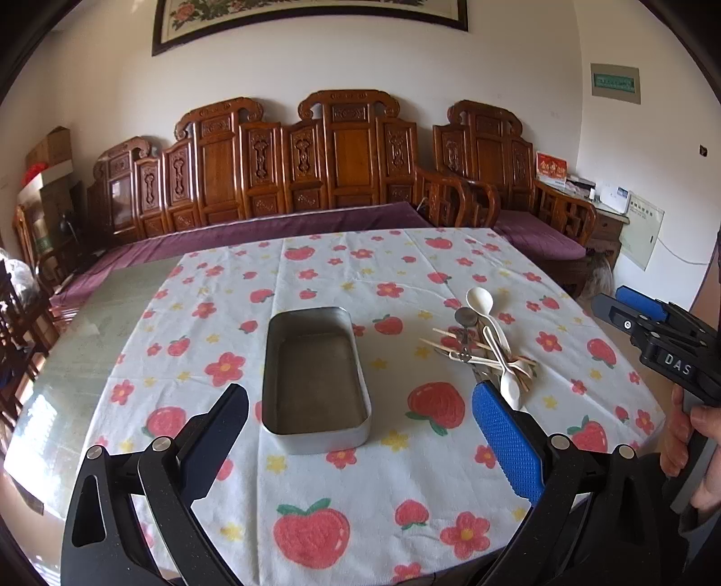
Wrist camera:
Prompt: need distance the strawberry tablecloth at (343,266) to the empty grey metal tin at (316,374)
Tell me briefly.
Response: Approximately 31.6 cm.

Prompt: Tell me how far into the scene the surface at (463,291) sits, measured from the camera. Answer in a sentence.
Response: Its depth is about 55.1 cm.

Prompt: From where this photo was taken, how far away is the surface at (396,377)? Tell me briefly.
Response: 38.2 cm, roughly.

Prompt: Give the depth of the purple cushion at (293,226) relative to the camera. Tell me briefly.
Response: 115.2 cm, roughly.

Prompt: Give the depth of the empty grey metal tin at (316,374) relative to the camera. Tell me briefly.
Response: Looks like 38.3 cm.

